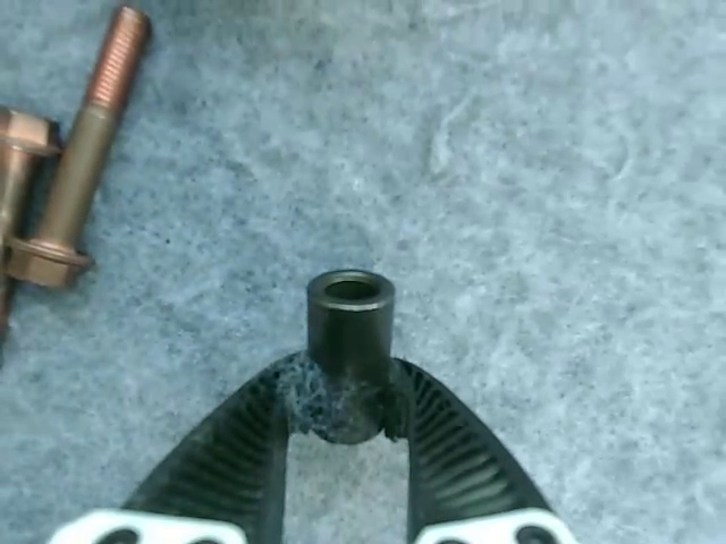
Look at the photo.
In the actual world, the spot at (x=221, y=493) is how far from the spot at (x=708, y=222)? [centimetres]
About 13 cm
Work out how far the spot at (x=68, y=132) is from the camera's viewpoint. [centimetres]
About 14 cm
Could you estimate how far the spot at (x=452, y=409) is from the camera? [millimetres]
About 102 mm
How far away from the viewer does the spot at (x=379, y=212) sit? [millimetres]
About 136 mm
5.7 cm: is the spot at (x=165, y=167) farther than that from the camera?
Yep
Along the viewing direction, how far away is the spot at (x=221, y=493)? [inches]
About 3 in
